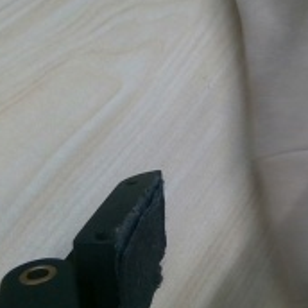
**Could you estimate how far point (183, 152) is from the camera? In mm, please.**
159mm, roughly.

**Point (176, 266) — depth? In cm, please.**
About 13.7cm from the camera.

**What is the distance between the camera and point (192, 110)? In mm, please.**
I'd say 170mm.

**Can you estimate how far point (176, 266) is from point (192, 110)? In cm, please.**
About 6.8cm.

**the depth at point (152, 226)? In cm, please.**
Around 9.2cm.

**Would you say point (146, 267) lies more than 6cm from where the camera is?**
yes

